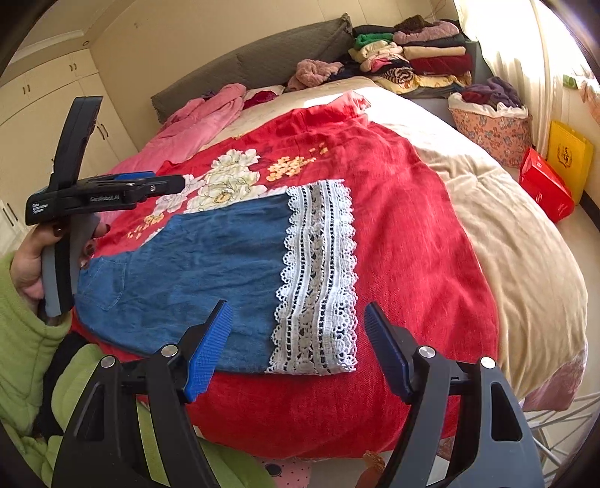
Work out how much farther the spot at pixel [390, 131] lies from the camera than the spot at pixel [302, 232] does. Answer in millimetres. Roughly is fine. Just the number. 146
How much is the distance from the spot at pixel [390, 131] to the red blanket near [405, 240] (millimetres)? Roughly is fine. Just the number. 297
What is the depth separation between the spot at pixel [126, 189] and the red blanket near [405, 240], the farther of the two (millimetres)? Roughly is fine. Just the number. 48
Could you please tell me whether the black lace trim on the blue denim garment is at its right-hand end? It is, but the lace is white.
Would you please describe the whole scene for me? This is a bedroom where a garment is laid out on a bed, with gripper jaws in the foreground and a person in green holding another gripper-like device on the left. Folded clothes are piled near the head of the bed, and a basket and shopping bags stand by the curtained window. Pale cupboards line the wall on the left.
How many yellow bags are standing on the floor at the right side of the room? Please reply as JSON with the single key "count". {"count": 1}
